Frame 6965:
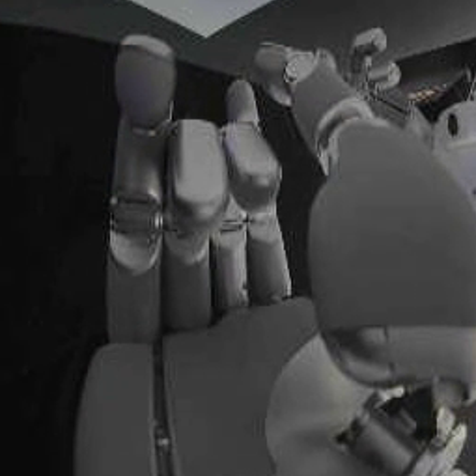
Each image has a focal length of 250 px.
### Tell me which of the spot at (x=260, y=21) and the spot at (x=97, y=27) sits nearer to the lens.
the spot at (x=97, y=27)

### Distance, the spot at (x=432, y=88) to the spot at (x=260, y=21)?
approximately 53.9 in

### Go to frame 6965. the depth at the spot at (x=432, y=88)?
approximately 39.7 in

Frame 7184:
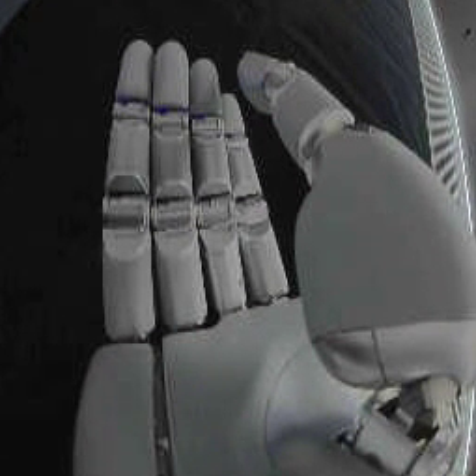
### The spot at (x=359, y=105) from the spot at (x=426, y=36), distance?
approximately 64.9 in

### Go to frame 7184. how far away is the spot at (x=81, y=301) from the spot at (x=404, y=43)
approximately 93.0 in

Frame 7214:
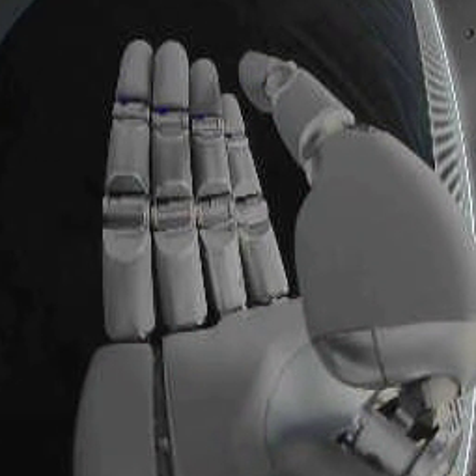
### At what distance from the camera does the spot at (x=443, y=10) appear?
approximately 52.9 in

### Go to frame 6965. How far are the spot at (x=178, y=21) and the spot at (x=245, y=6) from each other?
approximately 3.1 in

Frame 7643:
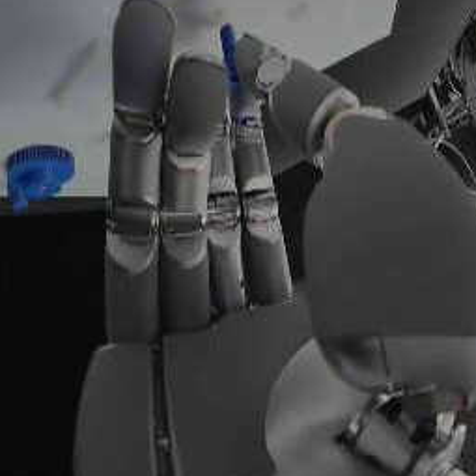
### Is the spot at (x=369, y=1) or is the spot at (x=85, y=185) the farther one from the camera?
the spot at (x=85, y=185)

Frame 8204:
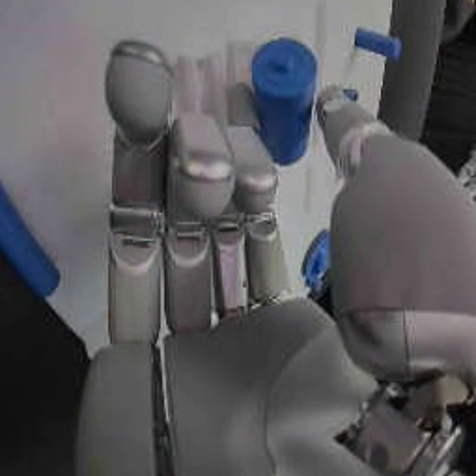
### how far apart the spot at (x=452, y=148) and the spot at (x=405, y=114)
approximately 34.9 in

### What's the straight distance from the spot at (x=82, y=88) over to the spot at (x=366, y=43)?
approximately 9.0 in

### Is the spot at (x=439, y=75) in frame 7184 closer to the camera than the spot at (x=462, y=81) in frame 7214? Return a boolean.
false

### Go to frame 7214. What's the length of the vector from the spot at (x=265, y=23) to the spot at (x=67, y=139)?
approximately 27.6 in

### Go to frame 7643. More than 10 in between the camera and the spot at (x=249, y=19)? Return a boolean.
false

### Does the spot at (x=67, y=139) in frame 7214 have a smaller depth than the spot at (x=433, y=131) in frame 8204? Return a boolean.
true

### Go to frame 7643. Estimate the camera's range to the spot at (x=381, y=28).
approximately 6.6 in

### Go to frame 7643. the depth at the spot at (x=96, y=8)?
approximately 3.5 in

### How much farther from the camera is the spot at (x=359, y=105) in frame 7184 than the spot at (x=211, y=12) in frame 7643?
34.2 in

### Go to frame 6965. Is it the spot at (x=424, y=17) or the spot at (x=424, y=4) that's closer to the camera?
the spot at (x=424, y=4)

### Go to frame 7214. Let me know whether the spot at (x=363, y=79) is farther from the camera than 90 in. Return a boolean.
false

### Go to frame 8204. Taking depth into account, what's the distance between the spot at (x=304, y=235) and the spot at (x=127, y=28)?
approximately 10.2 in

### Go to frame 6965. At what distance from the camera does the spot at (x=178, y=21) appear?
approximately 9.2 in

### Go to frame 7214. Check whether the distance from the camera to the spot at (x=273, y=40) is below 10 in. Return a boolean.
false

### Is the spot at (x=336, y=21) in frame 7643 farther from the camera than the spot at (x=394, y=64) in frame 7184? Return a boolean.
false

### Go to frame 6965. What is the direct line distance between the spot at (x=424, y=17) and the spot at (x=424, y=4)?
approximately 2.2 in

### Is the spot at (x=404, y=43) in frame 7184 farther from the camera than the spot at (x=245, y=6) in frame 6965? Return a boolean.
true

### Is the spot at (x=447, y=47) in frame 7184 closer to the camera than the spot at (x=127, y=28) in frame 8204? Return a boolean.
false

